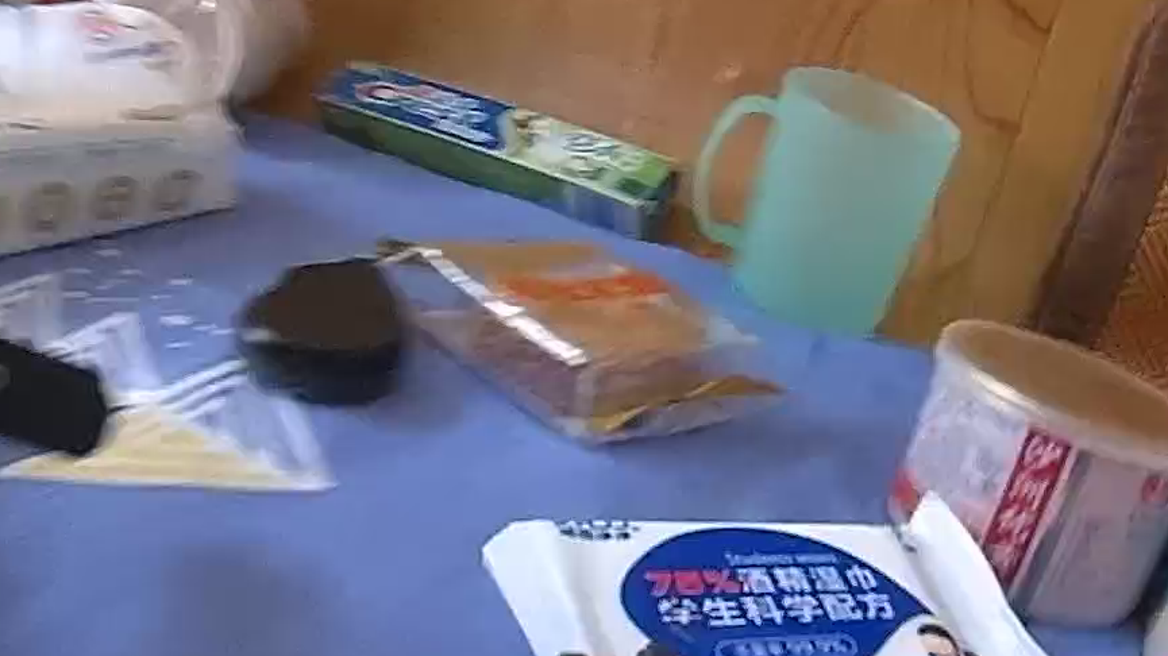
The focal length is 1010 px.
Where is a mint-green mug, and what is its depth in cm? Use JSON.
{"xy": [856, 159], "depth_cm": 38.4}
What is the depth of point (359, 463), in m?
0.23
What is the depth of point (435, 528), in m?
0.22
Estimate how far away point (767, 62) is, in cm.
48.3
